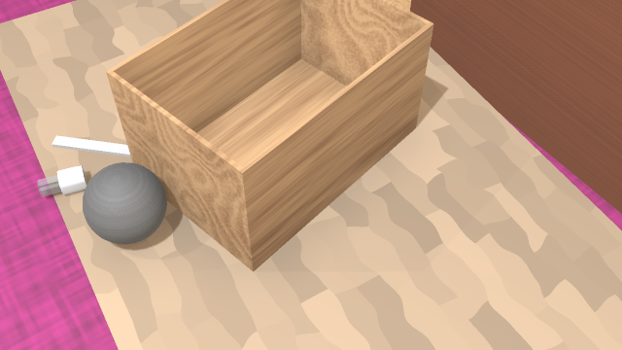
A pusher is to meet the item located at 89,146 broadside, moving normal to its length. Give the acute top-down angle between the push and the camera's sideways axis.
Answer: 81 degrees
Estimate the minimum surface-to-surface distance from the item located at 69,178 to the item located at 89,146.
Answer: 0.9 inches
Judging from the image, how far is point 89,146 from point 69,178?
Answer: 1.7 inches
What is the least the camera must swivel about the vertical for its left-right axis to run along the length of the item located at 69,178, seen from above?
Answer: 20 degrees
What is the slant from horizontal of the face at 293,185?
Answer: 90 degrees
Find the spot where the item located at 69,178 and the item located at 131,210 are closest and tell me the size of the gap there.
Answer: 1.0 inches
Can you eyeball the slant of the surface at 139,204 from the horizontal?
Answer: 50 degrees
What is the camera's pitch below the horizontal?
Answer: 50 degrees
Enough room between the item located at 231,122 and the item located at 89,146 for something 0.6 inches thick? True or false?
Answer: false
